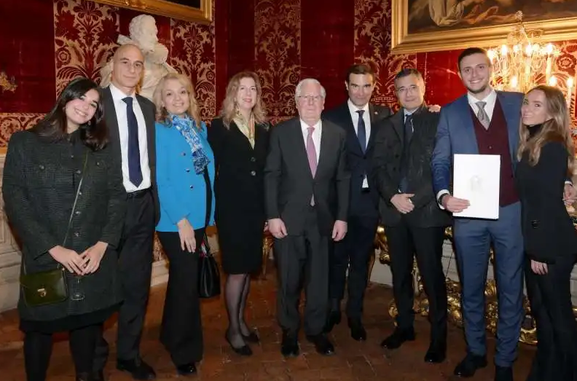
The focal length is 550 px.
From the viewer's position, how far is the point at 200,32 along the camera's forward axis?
6.11 meters

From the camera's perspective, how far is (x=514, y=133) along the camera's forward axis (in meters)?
3.13

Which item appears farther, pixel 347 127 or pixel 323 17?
pixel 323 17

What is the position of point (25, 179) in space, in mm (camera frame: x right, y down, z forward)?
(-1242, -52, 2597)

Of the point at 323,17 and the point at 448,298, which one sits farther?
the point at 323,17

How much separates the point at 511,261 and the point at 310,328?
4.63ft

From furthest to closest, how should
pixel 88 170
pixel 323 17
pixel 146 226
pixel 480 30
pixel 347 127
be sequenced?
pixel 323 17, pixel 480 30, pixel 347 127, pixel 146 226, pixel 88 170

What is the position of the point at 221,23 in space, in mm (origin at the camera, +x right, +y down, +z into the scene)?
(-782, -1936, 6389)

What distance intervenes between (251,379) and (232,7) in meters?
4.61

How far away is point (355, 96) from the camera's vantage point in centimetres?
398

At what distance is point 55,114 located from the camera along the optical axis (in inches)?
106

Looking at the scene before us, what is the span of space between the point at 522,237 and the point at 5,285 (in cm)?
413

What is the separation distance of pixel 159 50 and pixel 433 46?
2.58 meters

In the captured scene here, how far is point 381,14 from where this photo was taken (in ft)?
18.5

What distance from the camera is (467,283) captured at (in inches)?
131

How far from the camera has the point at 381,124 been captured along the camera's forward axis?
3.72 m

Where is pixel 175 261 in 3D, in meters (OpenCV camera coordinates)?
(-0.69, 0.43, 3.36)

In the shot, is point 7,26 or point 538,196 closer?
point 538,196

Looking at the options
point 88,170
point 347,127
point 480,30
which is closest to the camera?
point 88,170

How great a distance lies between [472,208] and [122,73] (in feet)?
6.98

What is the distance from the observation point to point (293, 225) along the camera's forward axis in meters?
3.58

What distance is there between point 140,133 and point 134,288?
3.06ft

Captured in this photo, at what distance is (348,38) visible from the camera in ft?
19.4
